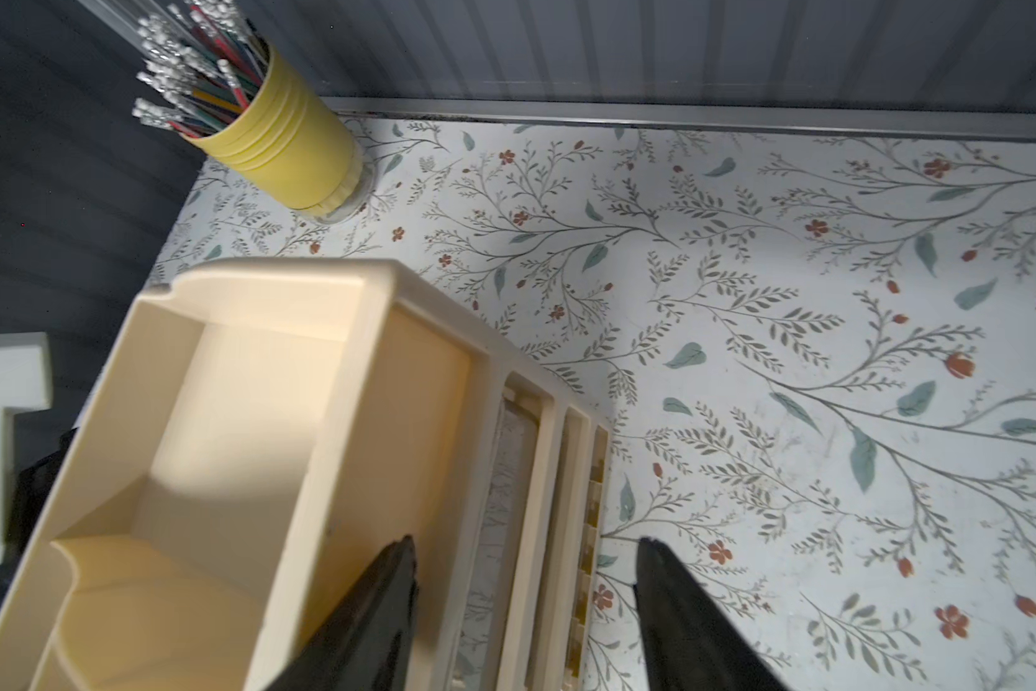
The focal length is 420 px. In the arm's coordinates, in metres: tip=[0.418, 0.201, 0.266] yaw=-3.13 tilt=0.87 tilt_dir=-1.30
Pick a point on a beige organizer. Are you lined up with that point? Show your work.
Beige organizer: pixel (305, 394)
Spot straight below the gripper: (627, 521)
Gap right in the image ≈ -0.101 m
Gap up in the image ≈ 0.048 m
Image right, in the arm's axes = (cos(yaw), sin(yaw)) = (cos(-3.13), sin(-3.13)) = (-1.000, -0.012)
Image up, in the arm's axes = (-sin(yaw), cos(yaw)) = (0.012, -1.000)
Move = gap right × image right + gap up × image up = -0.101 × (-1.000, -0.012) + 0.048 × (0.012, -1.000) = (0.102, -0.047) m
New position = tip + move = (0.418, 0.201) + (0.102, -0.047) = (0.520, 0.154) m
Distance to move = √(0.102² + (-0.047)²) = 0.112 m
Lined up (within 0.02 m)? 0.112 ≥ 0.02, so no
